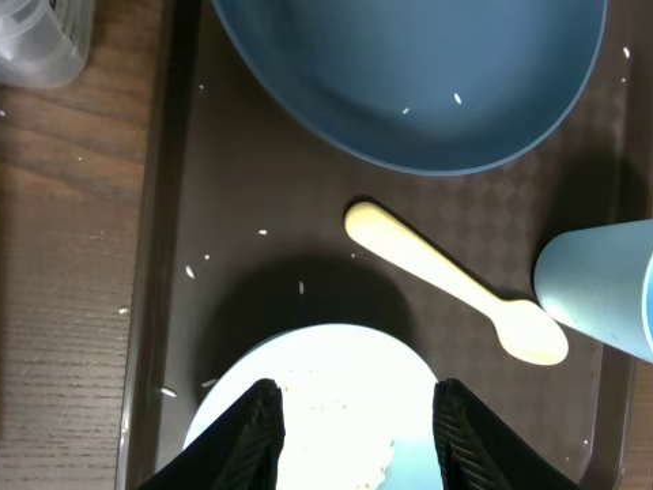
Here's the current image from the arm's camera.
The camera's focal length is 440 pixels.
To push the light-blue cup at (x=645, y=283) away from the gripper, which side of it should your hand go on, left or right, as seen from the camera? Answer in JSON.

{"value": "left"}

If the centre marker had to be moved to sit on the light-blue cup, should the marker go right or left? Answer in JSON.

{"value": "right"}

